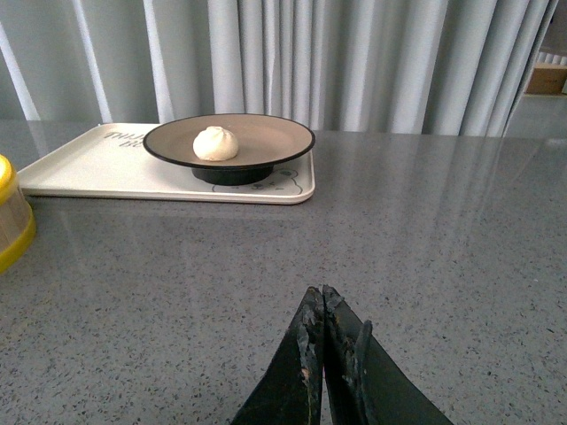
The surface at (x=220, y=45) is 6.0 in above the work surface.
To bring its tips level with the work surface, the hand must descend 5.1 in.
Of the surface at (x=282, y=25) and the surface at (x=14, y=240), the surface at (x=282, y=25) is higher.
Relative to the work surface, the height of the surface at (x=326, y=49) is 5.8 in.
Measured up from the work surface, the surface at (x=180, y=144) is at 1.5 in.
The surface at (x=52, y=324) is 0.0 in above the work surface.
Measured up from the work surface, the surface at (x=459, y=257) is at 0.0 in.
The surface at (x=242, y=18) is 7.7 in above the work surface.
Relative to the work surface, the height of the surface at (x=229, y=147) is 1.9 in.
